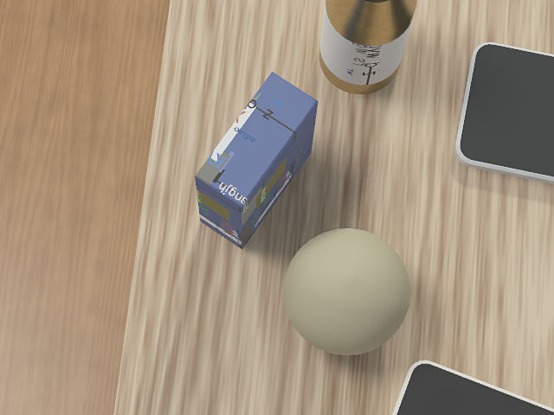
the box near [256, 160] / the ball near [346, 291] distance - 8 centimeters
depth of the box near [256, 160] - 69 centimeters
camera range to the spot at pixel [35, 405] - 145 centimeters
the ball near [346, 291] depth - 69 centimeters
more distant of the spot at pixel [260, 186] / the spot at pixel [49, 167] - the spot at pixel [49, 167]
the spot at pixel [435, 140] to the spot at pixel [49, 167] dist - 81 centimeters
